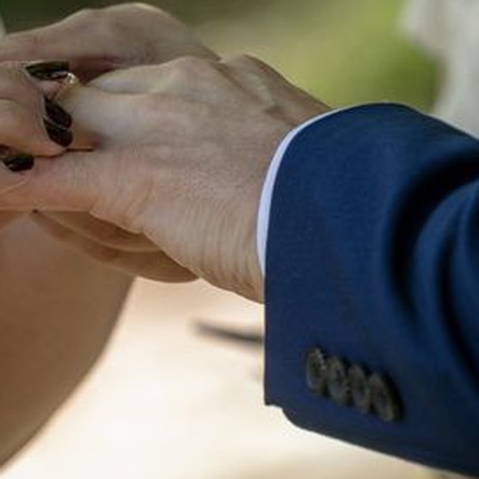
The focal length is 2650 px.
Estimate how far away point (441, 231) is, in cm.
91.9
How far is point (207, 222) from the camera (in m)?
1.015
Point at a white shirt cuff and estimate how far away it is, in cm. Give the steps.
Pixel: (271, 189)
Edges: (261, 273), (308, 119)
Apparent span = sqrt((308 - 261)^2 + (273 - 119)^2) = 161 px
Real span: about 6.0 cm
Distance = focal length * real span / apparent span = 2650 * 6.0 / 161 = 98.8 cm
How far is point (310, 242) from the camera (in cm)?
95.9
